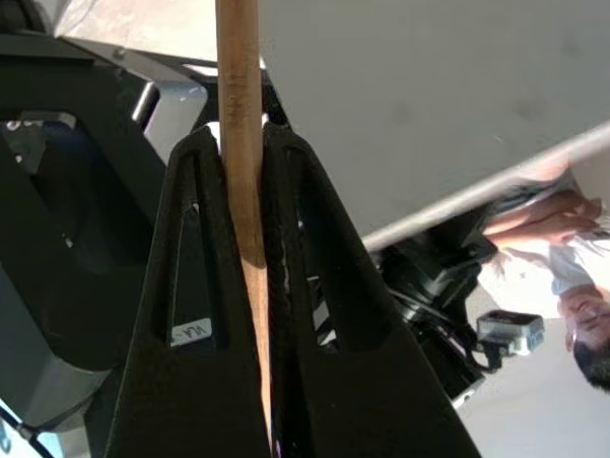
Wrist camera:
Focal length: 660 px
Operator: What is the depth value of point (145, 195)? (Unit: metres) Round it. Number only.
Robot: 0.39
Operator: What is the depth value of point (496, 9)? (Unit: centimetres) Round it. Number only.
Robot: 16
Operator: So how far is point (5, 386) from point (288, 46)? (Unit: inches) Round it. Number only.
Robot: 9
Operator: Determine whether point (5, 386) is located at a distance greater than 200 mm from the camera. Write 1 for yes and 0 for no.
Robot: 1
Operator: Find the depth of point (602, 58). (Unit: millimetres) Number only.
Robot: 150
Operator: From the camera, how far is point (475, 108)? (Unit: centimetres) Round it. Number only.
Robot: 16
